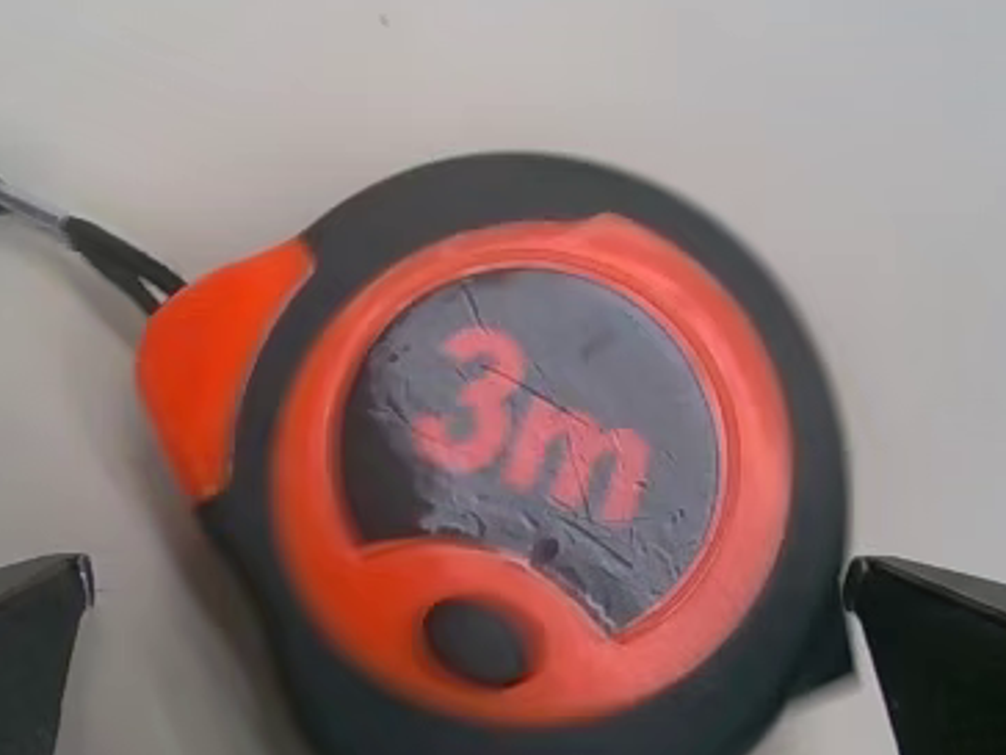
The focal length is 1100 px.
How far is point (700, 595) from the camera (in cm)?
9.1
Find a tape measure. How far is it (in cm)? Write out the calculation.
Pixel: (501, 432)
Edge pixels: (268, 625), (821, 372)
Size in the image = sqrt((821 - 268)^2 + (625 - 372)^2) = 608 px
True size: about 5.4 cm
Depth = focal length * true size / size in the image = 1100 * 5.4 / 608 = 9.8 cm
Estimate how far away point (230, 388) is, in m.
0.091
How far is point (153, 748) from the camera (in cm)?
11.0
